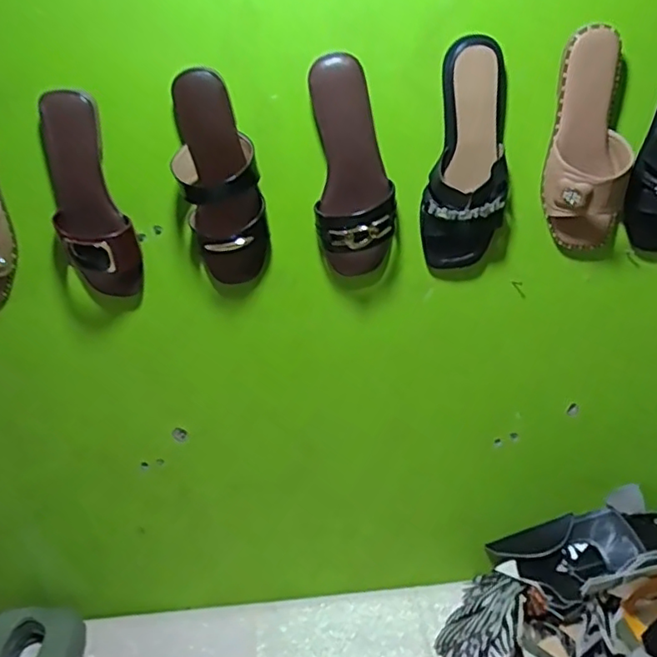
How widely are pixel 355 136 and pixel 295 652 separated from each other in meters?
0.733

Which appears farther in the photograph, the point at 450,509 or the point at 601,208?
the point at 450,509

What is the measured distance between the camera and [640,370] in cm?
83.7

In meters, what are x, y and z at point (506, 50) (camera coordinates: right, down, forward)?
(0.186, -0.291, 0.630)

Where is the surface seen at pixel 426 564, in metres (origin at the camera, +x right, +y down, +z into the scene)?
(0.158, 0.381, 0.973)

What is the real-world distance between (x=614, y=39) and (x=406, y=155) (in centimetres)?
23.4

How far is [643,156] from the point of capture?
678 millimetres

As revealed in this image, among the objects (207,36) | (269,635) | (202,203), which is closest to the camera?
(207,36)

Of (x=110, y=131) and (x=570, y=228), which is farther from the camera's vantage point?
(x=570, y=228)

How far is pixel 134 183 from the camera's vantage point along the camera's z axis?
0.656 metres

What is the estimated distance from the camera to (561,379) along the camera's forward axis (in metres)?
0.841

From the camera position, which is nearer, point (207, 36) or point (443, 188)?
point (207, 36)

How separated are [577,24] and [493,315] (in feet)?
1.133

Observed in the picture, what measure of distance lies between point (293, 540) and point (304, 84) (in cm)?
68.9

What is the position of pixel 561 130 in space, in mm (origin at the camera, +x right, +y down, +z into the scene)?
(256, -217, 660)

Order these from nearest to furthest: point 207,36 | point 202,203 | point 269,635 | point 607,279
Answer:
point 207,36 → point 202,203 → point 607,279 → point 269,635

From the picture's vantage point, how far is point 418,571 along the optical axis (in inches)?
38.45

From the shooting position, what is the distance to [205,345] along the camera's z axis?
80.4 centimetres

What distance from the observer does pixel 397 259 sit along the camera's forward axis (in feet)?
2.414

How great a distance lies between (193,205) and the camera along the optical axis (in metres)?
0.686

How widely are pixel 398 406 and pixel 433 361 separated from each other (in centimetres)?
9.2

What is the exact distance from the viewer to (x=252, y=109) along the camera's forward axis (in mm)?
630

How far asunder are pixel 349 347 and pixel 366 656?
0.459 m
